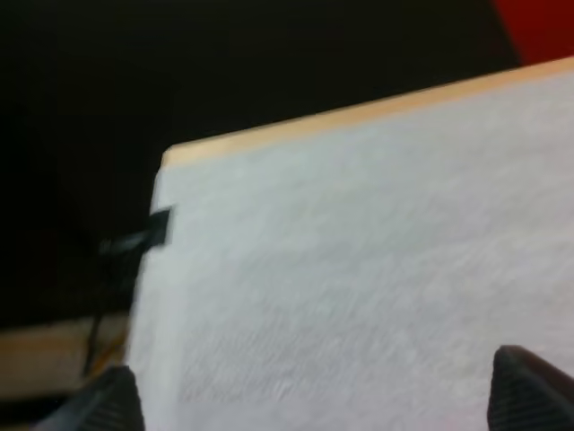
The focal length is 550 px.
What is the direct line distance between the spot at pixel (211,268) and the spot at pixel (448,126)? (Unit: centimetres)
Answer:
Estimated: 33.1 cm.
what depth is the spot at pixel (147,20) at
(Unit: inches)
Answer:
The spot at pixel (147,20) sits about 37.5 in away.
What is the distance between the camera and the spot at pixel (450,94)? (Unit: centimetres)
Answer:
It's 71.0 cm away.
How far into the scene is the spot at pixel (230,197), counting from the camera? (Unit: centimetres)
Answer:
Roughly 66.6 cm from the viewpoint.
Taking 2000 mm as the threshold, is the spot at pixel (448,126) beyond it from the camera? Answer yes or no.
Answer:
No
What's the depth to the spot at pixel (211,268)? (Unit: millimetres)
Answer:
Estimated at 586 mm.
